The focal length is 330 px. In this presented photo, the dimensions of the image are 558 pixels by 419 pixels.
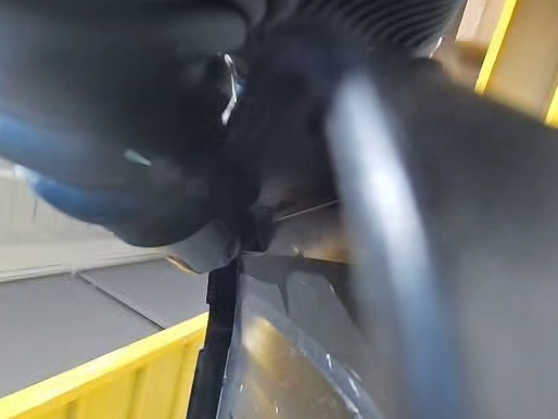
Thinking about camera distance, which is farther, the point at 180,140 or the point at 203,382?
the point at 203,382

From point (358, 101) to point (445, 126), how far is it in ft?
0.060

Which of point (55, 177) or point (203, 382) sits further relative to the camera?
point (203, 382)

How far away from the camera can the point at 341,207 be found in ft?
0.250

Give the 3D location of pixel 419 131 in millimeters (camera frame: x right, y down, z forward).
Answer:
(28, -15, 64)

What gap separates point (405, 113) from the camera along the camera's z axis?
0.213 feet

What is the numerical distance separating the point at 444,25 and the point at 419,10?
13 mm

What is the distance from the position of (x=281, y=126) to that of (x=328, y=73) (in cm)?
1.6

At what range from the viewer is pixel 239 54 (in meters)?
0.064

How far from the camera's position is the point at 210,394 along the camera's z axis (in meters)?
0.114

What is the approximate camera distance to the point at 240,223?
0.311 feet

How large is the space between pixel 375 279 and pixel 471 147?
0.033 meters

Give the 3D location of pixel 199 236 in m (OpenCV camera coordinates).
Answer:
(-0.021, 0.007, 0.087)

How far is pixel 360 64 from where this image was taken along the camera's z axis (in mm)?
64

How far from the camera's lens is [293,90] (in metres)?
0.068

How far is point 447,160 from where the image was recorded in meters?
0.063

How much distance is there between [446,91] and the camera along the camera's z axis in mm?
67

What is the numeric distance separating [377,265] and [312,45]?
0.149 feet

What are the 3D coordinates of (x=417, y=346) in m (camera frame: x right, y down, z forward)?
(0.026, 0.025, 0.059)

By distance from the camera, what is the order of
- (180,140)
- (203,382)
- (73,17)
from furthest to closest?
(203,382) → (180,140) → (73,17)

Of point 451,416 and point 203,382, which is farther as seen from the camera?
point 203,382

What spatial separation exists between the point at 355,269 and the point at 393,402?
1.03 inches

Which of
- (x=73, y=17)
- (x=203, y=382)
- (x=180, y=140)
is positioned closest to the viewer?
(x=73, y=17)
